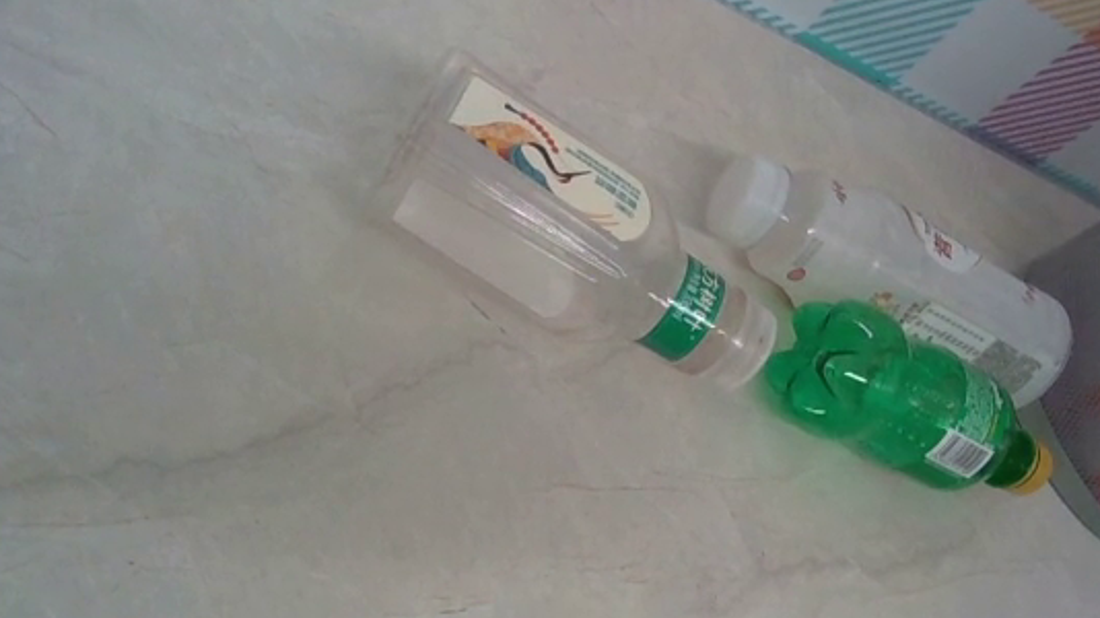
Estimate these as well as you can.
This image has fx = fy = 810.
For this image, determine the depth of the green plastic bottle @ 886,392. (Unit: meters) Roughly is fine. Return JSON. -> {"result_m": 0.34}
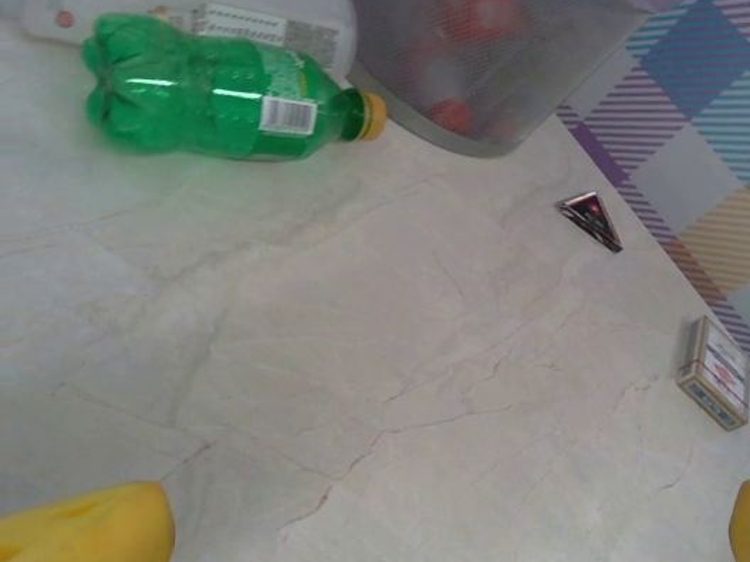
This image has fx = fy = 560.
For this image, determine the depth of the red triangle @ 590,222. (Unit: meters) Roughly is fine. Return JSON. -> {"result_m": 0.49}
